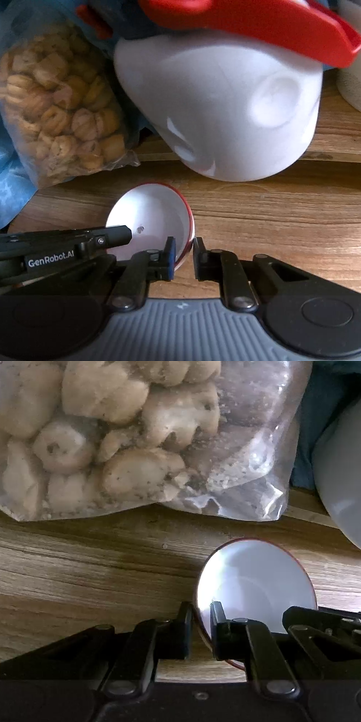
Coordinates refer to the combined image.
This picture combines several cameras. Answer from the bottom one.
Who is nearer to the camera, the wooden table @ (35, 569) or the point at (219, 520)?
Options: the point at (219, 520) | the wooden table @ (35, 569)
the wooden table @ (35, 569)
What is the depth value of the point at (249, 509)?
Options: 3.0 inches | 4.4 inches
4.4 inches
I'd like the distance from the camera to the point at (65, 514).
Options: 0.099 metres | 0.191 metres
0.099 metres
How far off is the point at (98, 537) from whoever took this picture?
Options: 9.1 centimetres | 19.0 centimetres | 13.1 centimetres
19.0 centimetres
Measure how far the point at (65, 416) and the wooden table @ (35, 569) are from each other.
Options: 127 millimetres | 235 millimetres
127 millimetres
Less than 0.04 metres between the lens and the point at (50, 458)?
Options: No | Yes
No
